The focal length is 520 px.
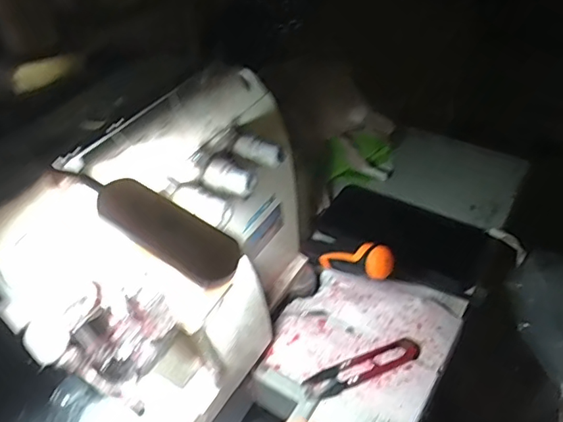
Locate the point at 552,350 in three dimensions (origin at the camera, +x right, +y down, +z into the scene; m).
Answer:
(0.241, 0.124, 0.465)

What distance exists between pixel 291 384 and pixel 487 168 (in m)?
0.37

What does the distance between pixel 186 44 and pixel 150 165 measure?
0.45 meters

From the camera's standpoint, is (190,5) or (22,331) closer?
(22,331)

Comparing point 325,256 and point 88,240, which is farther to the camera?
point 325,256

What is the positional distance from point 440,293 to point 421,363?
7.6cm

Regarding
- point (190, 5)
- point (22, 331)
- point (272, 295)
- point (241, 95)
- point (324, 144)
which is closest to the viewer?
point (22, 331)

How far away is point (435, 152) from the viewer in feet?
2.10

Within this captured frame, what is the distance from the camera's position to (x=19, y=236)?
26.2 cm

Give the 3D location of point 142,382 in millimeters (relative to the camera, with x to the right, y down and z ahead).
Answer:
(-87, 108, 329)

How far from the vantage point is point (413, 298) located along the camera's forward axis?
0.49 meters

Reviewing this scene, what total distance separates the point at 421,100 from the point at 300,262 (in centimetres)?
26.9

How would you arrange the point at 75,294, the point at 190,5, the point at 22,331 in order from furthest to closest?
the point at 190,5, the point at 75,294, the point at 22,331

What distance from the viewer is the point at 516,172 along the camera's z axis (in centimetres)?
62.4

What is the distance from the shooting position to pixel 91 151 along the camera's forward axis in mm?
292

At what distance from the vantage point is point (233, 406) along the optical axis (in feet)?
1.54

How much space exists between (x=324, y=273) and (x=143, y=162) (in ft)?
0.86

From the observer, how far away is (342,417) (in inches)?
16.55

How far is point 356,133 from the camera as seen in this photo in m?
0.59

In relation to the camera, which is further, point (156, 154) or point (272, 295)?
point (272, 295)

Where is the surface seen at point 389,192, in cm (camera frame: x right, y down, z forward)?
(12.5, -2.2, 60.7)

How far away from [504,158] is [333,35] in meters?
0.25

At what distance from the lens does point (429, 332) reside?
469mm
